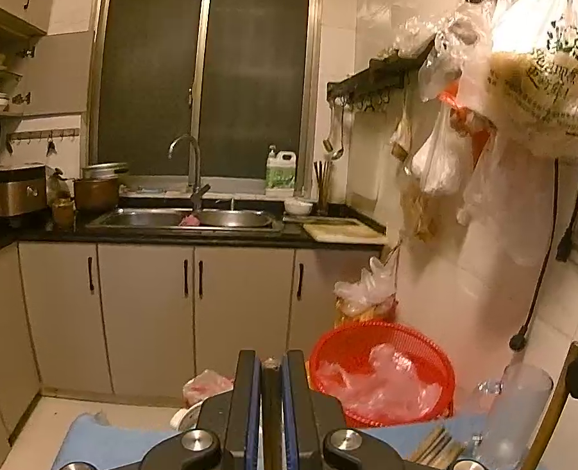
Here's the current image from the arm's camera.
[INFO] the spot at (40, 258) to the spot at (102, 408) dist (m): 0.71
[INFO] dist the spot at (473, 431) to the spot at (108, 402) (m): 1.53
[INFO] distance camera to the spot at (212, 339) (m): 1.50
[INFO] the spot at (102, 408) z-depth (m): 1.47
